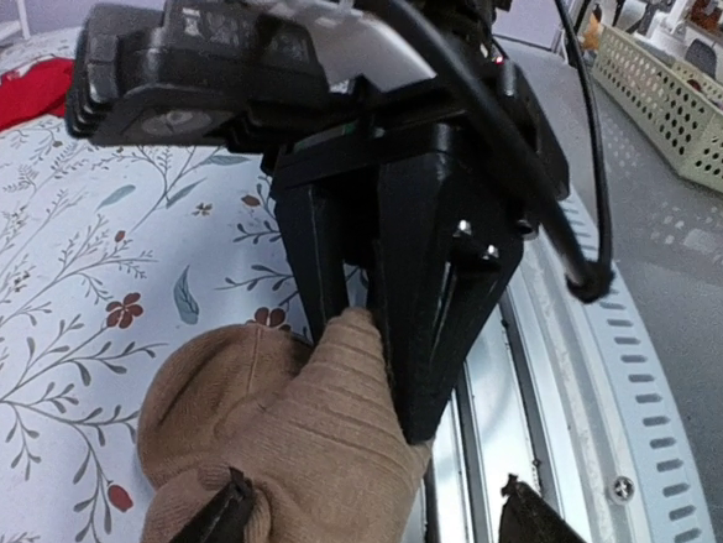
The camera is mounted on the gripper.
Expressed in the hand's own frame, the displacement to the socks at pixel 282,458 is 2 cm to the left, 1 cm up and 0 cm forward.
